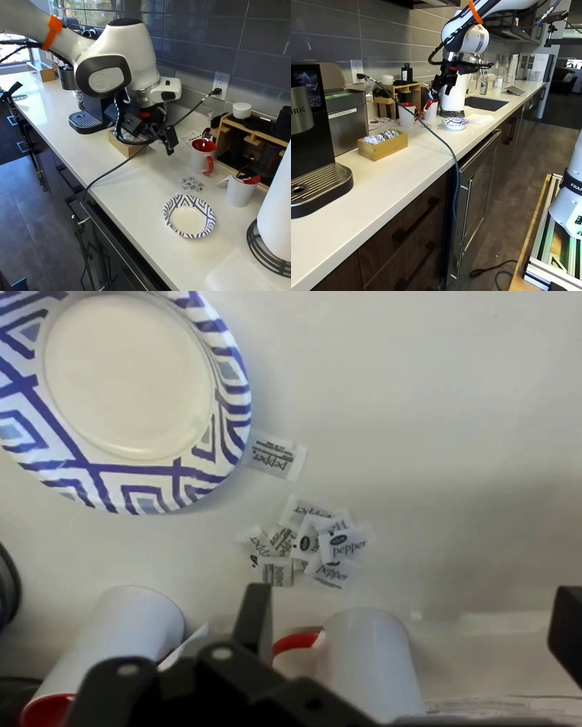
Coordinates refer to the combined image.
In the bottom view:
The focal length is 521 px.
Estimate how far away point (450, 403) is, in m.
0.312
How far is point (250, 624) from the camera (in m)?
0.131
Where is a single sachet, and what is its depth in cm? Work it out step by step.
Position in the image: (277, 455)
Endpoints: (268, 474), (280, 439)
Span in pixels = √((280 - 268)² + (474 - 439)²) = 37 px
Actual span ≈ 2.4 cm
Depth = focal length × actual span / span in pixels = 521 × 2.4 / 37 = 33.8 cm
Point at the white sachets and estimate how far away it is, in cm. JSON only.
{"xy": [315, 543], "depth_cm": 37.4}
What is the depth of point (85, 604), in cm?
42.1
